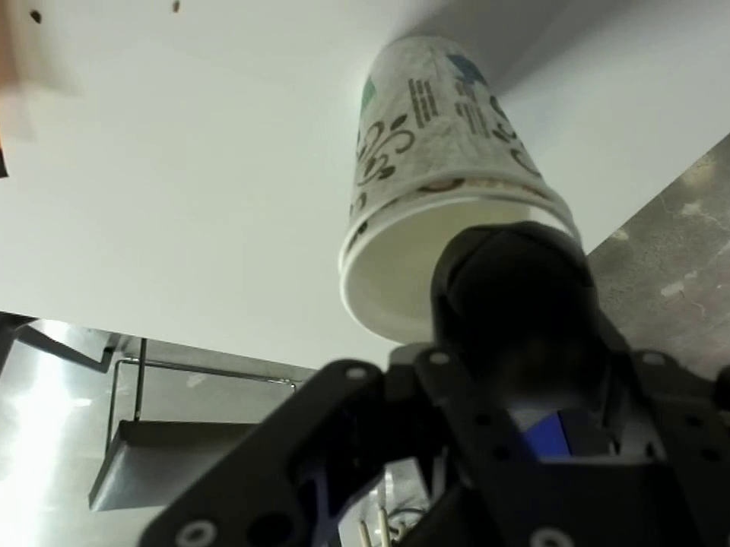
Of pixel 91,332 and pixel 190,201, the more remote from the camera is pixel 91,332.
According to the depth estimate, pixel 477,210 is 0.17 m from the camera.
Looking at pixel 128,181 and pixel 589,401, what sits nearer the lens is pixel 589,401.
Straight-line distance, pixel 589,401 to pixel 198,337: 0.34 m.
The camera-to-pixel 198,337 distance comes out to 0.43 m.
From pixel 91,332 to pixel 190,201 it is 1.58 m.
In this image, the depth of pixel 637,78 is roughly 0.27 m.
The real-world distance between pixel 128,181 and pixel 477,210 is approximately 0.22 m.
